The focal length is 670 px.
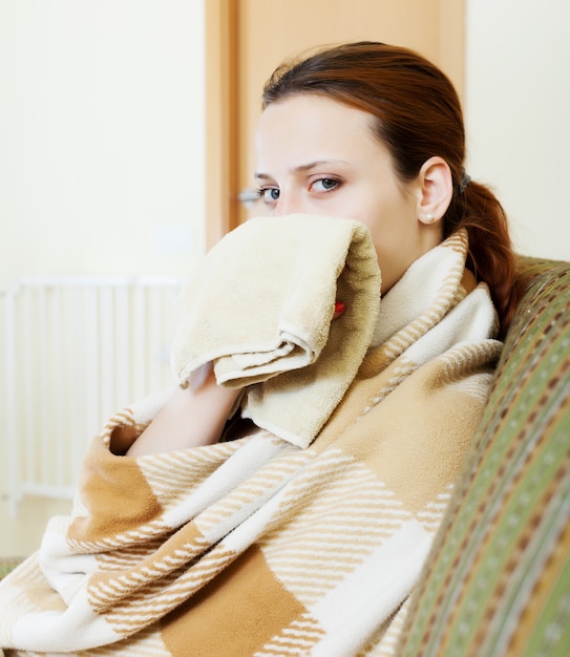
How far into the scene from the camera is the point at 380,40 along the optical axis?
208 centimetres

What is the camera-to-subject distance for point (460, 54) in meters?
1.84

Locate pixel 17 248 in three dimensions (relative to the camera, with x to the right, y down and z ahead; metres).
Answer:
(-1.01, -0.30, 2.52)

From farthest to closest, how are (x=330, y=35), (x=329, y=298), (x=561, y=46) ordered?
(x=330, y=35)
(x=561, y=46)
(x=329, y=298)

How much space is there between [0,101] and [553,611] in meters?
2.75

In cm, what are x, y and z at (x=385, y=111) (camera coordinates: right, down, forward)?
(13, -27, 84)

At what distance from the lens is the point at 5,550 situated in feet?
8.20

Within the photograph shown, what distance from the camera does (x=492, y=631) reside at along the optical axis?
0.94ft

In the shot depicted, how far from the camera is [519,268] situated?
0.95 meters

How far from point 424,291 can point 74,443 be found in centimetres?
181

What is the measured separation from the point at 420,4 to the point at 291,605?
1.91 meters

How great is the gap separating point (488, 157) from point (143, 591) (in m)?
1.51

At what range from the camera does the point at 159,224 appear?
2.34 m

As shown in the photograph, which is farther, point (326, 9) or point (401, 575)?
point (326, 9)

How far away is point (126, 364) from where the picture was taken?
89.2 inches

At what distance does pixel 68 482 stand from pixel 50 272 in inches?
30.4

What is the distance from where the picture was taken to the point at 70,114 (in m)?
2.44

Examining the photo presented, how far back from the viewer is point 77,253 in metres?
2.44

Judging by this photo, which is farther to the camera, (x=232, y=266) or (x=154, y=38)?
(x=154, y=38)

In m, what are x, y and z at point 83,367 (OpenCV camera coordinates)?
(-0.70, 0.14, 2.31)

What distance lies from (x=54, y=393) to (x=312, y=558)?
1.98m

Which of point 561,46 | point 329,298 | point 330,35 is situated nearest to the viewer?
point 329,298

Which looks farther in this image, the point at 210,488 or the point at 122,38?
the point at 122,38
